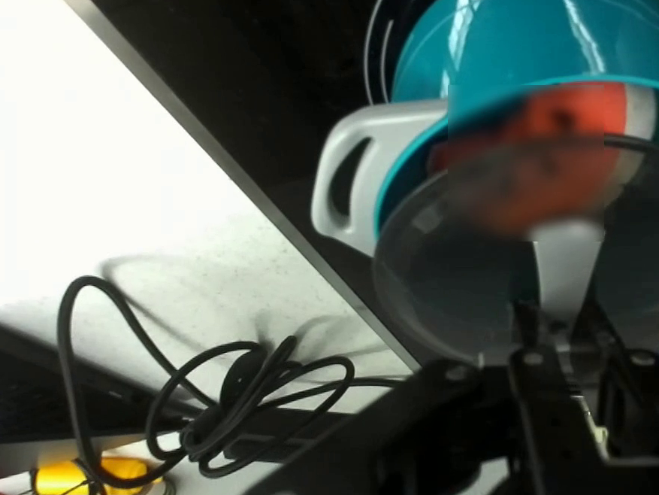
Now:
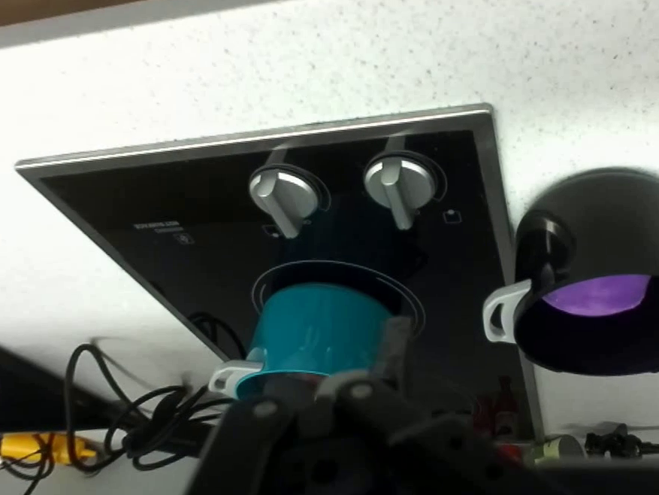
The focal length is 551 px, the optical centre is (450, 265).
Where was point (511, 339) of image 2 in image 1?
out of view
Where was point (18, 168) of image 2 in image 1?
out of view
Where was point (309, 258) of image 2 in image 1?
out of view
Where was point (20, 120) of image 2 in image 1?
out of view
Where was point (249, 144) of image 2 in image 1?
out of view
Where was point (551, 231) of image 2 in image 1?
out of view
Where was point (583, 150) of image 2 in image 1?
out of view
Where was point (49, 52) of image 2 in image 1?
out of view
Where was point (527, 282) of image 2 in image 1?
out of view
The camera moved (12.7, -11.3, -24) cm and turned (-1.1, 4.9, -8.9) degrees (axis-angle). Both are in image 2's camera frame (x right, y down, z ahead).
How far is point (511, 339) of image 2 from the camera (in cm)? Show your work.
Match in image 1: out of view, so can't triangulate
Depth by eye: about 34.0 cm
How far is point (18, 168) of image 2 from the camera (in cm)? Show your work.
Match in image 1: out of view, so can't triangulate
Depth by eye: about 35.5 cm
